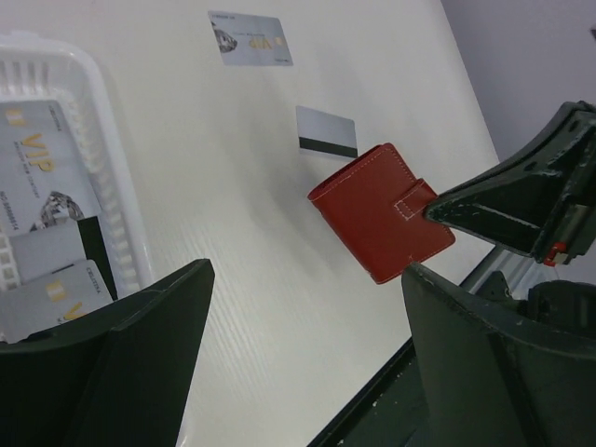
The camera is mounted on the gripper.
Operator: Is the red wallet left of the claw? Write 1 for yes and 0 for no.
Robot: 0
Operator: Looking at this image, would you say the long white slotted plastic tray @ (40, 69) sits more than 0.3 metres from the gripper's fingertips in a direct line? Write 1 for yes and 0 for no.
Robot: 0
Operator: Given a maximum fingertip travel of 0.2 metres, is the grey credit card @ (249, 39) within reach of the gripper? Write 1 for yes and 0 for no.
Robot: 0
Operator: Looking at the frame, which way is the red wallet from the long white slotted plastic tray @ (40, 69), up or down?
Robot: Down.
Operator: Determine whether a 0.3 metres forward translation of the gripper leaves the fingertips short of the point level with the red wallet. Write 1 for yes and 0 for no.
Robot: 0
